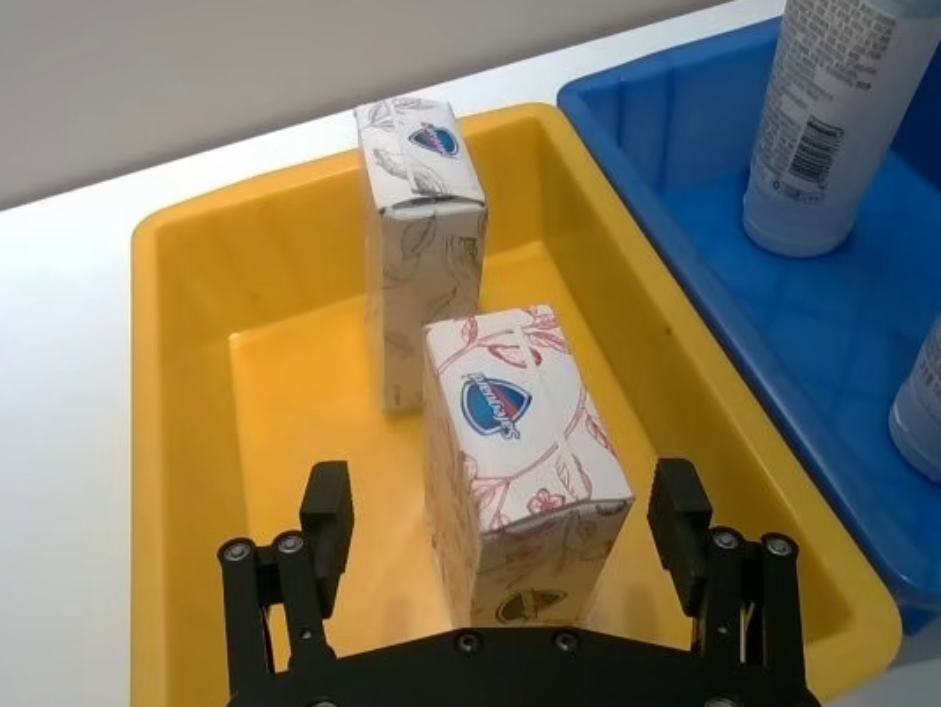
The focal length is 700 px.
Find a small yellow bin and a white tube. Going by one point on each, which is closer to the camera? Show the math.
Small yellow bin: pixel (252, 392), depth ~ 28.5 cm
White tube: pixel (859, 43), depth ~ 22.6 cm
Comparison: 22.6 < 28.5
Closer to the camera: white tube
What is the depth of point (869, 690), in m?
0.21
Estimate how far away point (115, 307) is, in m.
0.32
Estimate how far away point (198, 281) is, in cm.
27.5
